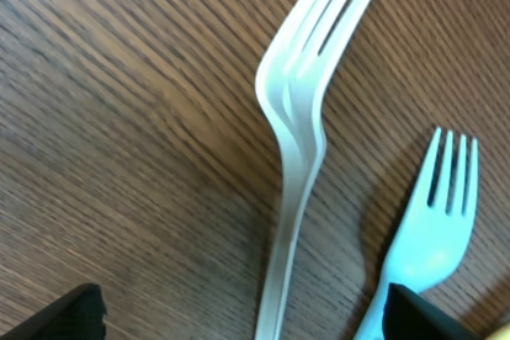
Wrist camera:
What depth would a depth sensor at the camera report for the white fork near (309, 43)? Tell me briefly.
The white fork near (309, 43) sits about 104mm away.

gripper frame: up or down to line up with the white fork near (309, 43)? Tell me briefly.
It's up in the gripper's frame.

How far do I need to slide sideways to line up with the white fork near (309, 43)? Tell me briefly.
From here, 17mm to the right.

